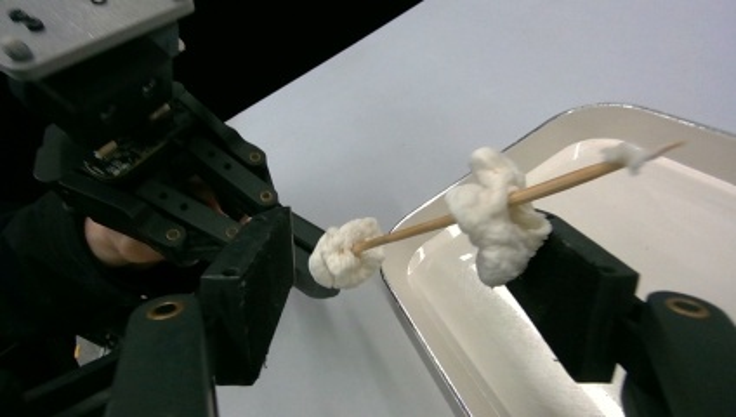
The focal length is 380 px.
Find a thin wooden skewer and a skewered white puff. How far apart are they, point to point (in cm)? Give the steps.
Thin wooden skewer: at (542, 190), depth ≈ 7.3 cm
Skewered white puff: at (341, 268), depth ≈ 12.7 cm
Offset across the image ≈ 4.9 cm
Depth offset = 12.7 - 7.3 = 5.4 cm
Straight-line distance = √(offset across the image² + depth offset²) = √(4.9² + 5.4²) = 7.3 cm
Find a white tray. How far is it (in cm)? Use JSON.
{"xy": [655, 214], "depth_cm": 16.1}
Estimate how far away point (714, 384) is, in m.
0.05
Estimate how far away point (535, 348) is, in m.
0.14
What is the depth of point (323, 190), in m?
0.28
